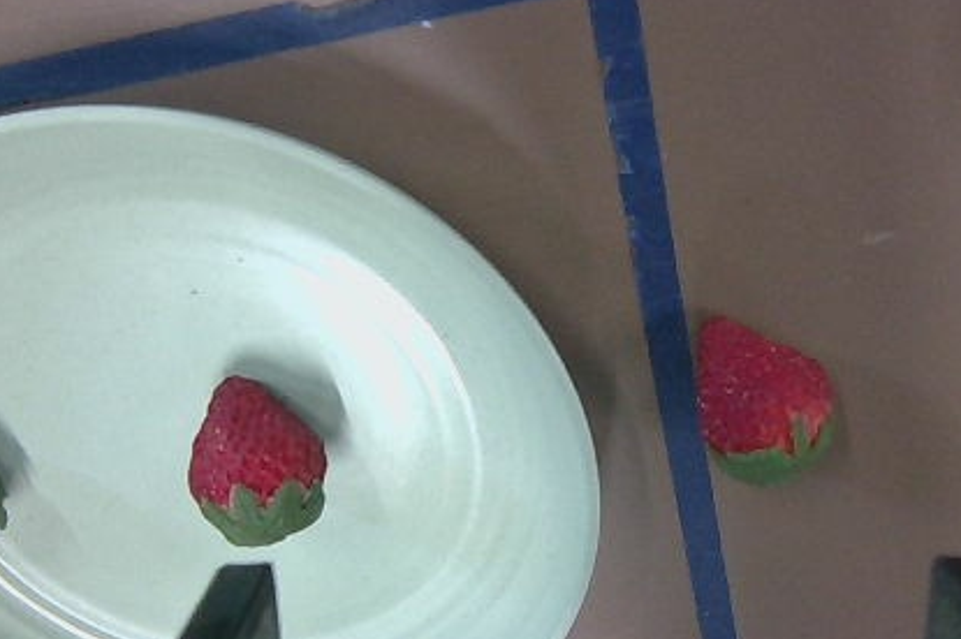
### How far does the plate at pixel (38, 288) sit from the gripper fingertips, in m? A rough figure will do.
0.16 m

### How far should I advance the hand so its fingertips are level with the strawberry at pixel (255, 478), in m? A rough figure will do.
0.08 m

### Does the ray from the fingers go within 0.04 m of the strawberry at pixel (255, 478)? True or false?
false

